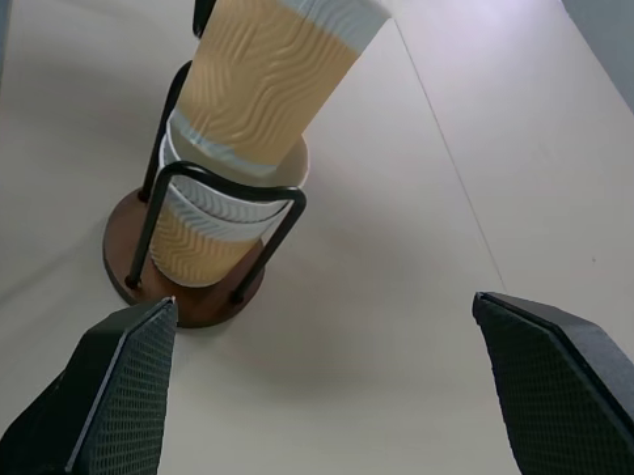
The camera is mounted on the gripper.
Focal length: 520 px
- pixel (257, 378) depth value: 30.0 centimeters.
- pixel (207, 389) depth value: 28.3 centimeters.
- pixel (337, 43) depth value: 19.1 centimeters.
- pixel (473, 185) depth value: 50.7 centimeters.
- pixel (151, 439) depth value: 8.3 centimeters.
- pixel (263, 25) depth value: 18.5 centimeters.
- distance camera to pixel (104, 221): 30.7 centimeters.
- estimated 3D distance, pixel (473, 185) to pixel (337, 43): 34.7 centimeters.
